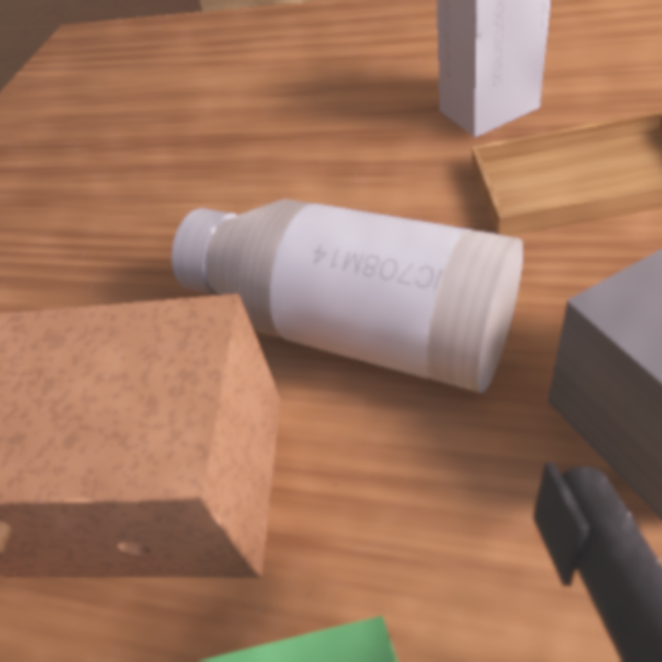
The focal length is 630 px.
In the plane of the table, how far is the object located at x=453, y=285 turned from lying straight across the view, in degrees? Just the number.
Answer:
25
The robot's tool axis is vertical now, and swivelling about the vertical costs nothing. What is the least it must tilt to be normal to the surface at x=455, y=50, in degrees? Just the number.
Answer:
90
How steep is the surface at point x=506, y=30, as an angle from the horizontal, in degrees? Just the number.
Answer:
90
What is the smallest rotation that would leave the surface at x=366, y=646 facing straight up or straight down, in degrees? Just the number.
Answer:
0
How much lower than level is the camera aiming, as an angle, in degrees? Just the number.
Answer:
50
